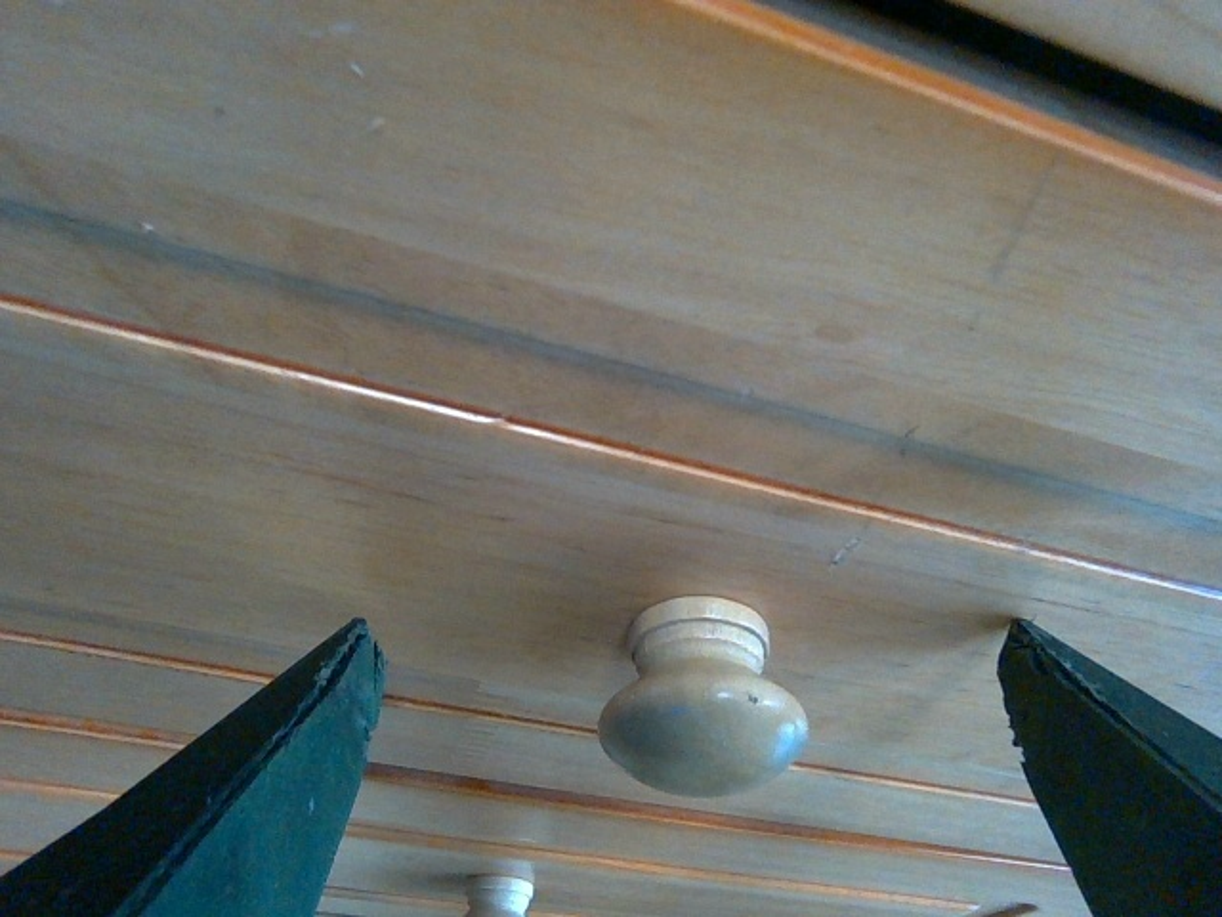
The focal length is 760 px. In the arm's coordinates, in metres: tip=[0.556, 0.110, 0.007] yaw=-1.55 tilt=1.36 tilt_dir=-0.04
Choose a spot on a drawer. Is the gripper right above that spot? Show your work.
Drawer: at (287, 516)
Going straight down, the gripper lands at: (671, 638)
Gap right in the image ≈ -0.049 m
Gap up in the image ≈ 0.001 m
Image right, in the arm's axes = (cos(yaw), sin(yaw)) = (cos(-1.55), sin(-1.55)) = (0.021, -1.000)
Image up, in the arm's axes = (-sin(yaw), cos(yaw)) = (1.000, 0.021)
Move = gap right × image right + gap up × image up = -0.049 × (0.021, -1.000) + 0.001 × (1.000, 0.021) = (0.000, 0.049) m
Goal = tip + move = (0.556, 0.110) + (0.000, 0.049) = (0.556, 0.159) m
Length of the move = √(0.000² + 0.049²) = 0.049 m
Lined up (within 0.02 m)? 0.049 ≥ 0.02, so no
